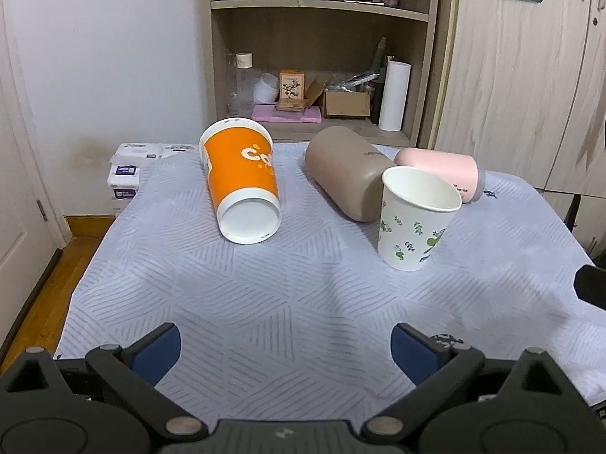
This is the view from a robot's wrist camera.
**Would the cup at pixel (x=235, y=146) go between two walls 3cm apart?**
No

